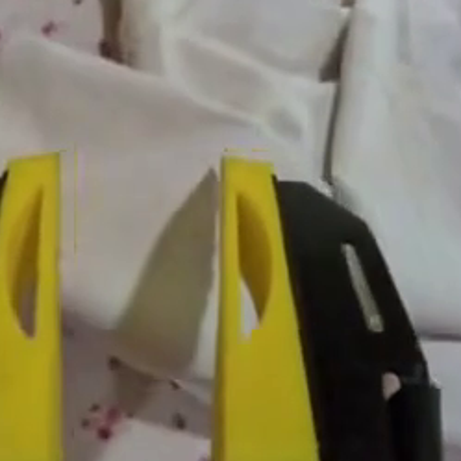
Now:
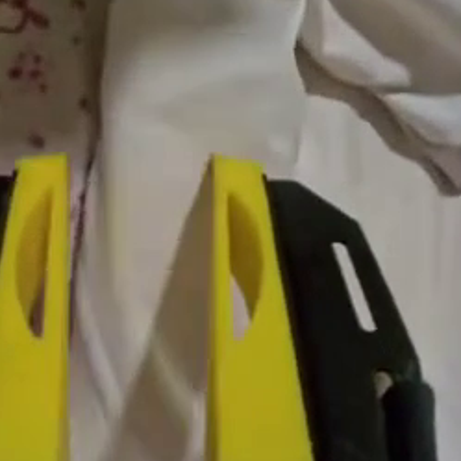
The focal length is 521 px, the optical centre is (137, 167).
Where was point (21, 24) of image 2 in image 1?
out of view
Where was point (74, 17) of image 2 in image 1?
out of view
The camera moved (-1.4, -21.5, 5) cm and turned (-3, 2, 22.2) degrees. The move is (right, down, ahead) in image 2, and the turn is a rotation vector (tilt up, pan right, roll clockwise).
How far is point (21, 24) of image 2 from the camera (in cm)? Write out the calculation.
Same point in image 1: out of view, so can't triangulate
Estimated depth ≈ 22.4 cm
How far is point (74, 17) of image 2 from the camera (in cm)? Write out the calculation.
Same point in image 1: out of view, so can't triangulate
Estimated depth ≈ 23.4 cm
